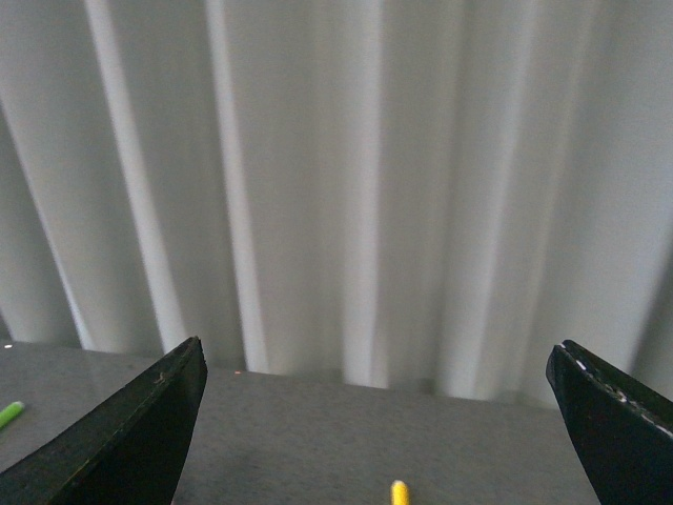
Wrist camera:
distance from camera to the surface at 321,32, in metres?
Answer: 0.465 m
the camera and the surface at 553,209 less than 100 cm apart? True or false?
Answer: true
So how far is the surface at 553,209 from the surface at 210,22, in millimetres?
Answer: 442 mm
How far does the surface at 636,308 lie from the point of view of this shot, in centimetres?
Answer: 48.4 cm
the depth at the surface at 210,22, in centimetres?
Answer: 43.0 cm
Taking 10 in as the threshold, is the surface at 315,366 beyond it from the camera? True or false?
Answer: true
